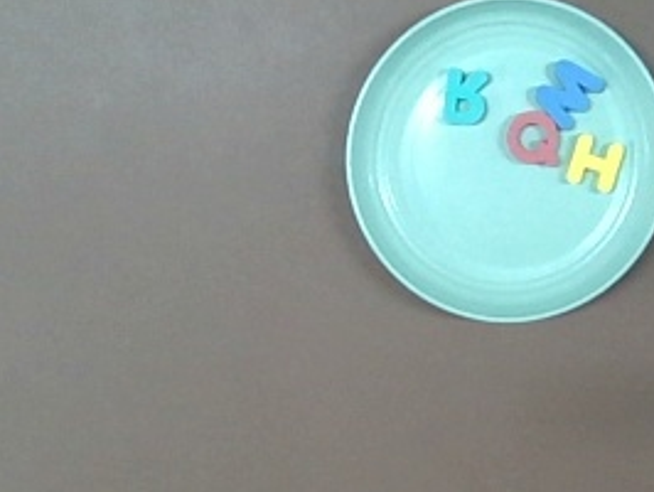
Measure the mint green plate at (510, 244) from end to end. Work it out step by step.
Physical size ≈ 20.2 cm
Endpoints: (393, 275), (626, 42)
Apparent size = √((626 − 393)² + (275 − 42)²) = 330 px
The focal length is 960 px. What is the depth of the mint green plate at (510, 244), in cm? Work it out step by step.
Depth = focal length × physical size / apparent size = 960 × 20.2 / 330 = 58.8 cm
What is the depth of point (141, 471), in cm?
66.0
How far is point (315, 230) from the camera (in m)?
0.623
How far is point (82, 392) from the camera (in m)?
0.649
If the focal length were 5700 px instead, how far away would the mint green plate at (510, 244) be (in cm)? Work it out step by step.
Depth = focal length × physical size / apparent size = 5700 × 20.2 / 330 = 348.9 cm
